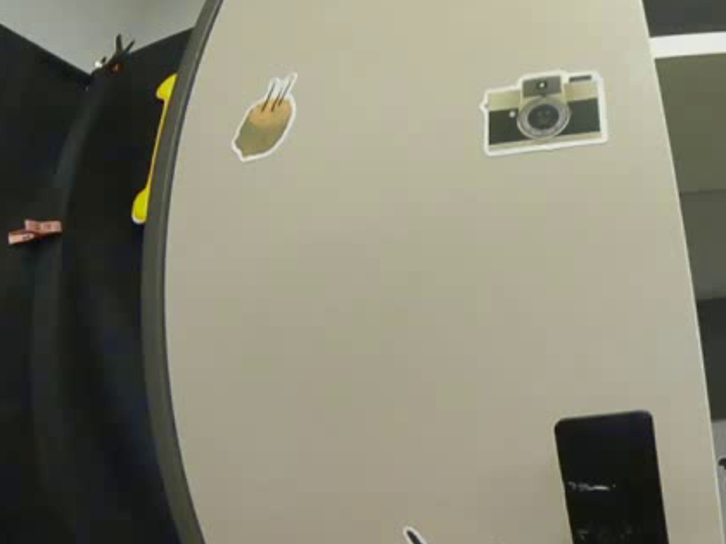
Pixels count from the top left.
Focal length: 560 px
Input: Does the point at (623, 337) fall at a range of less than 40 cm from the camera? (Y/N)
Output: Y.
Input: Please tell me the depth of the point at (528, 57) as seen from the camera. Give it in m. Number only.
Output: 0.21
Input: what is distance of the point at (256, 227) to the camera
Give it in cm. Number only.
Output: 26
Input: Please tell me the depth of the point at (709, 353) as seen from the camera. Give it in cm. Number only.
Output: 39
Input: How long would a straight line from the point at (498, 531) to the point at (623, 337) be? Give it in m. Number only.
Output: 0.10
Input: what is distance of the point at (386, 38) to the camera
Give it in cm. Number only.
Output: 25
